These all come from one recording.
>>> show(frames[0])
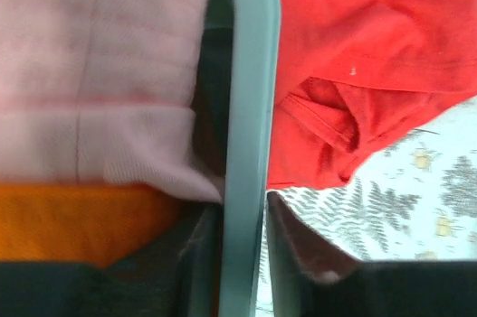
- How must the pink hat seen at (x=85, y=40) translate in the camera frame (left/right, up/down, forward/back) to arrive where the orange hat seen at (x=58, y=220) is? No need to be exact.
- 1 cm to the left, 5 cm down, 0 cm back.
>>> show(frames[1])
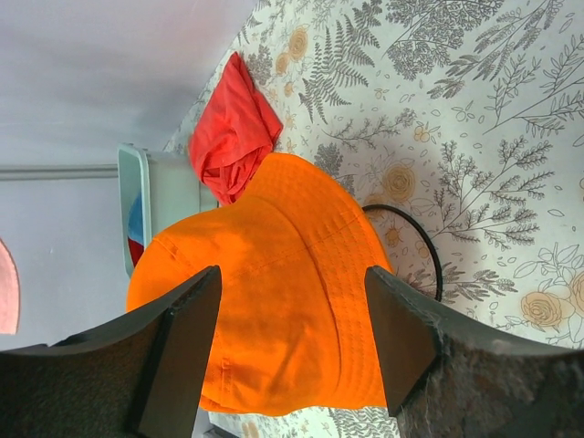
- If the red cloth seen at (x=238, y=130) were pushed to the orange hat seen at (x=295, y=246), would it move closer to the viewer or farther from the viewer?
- Closer.
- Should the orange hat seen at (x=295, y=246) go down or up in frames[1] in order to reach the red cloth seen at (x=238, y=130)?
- Up.
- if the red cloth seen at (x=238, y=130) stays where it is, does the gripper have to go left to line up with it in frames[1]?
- Yes.
